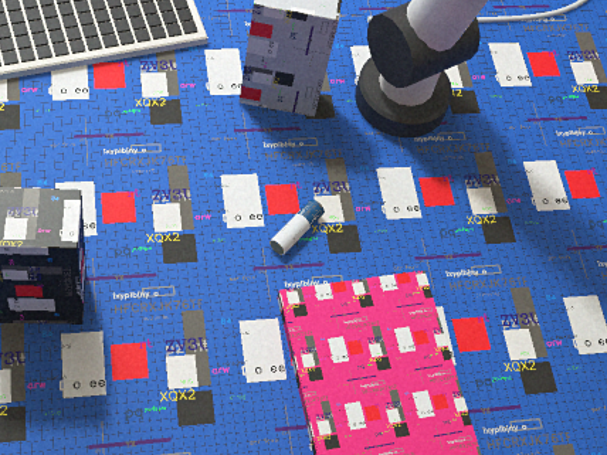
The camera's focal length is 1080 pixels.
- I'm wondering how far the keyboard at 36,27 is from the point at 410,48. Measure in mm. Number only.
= 436
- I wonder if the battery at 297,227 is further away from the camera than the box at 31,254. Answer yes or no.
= yes
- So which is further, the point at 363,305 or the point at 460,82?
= point at 460,82
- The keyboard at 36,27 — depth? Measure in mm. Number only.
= 1242
